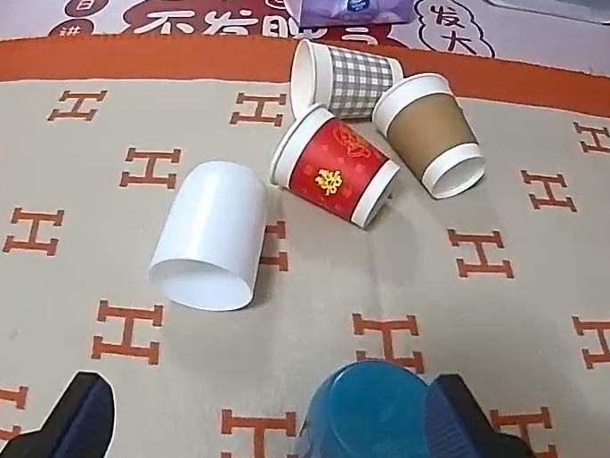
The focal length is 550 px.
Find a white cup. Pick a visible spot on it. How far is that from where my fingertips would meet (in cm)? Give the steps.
Where the fingertips would meet: pixel (270, 375), depth ≈ 13.1 cm
White cup: pixel (207, 248), depth ≈ 34.8 cm
Forward = object depth − fingertip depth = 34.8 − 13.1 = 21.7 cm
Right of the fingertips ≈ -4.0 cm
Down from the fingertips ≈ -2.5 cm
Total distance = √(forward² + right² + down²) = √(21.7² + (-4.0)² + (-2.5)²) = 22.2 cm
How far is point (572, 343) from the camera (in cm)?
37.4
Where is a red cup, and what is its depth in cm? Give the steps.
Position in the image: (321, 159)
Edge pixels: (283, 137), (388, 190)
Size in the image = √((388 − 283)² + (190 − 137)²) = 118 px
True size ≈ 8.7 cm
Depth = focal length × true size / size in the image = 550 × 8.7 / 118 = 40.6 cm
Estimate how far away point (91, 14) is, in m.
0.63
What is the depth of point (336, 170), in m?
0.40
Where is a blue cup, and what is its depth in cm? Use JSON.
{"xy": [361, 453], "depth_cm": 23.1}
